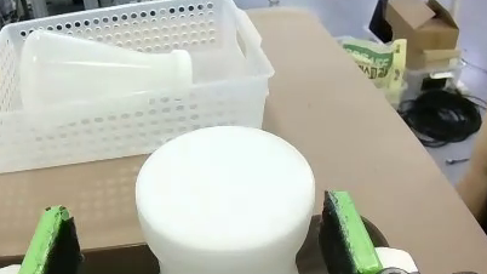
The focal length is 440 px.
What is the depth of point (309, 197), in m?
0.11
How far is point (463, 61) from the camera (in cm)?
200.3
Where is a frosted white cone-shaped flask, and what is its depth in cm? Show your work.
Position in the image: (64, 68)
Edges: (21, 69), (192, 69)
Size in pixels = 192 − 21 = 171 px
Real size ≈ 16.8 cm
Distance = focal length × real size / size in pixels = 440 × 16.8 / 171 = 43.2 cm
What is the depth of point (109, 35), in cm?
53.1
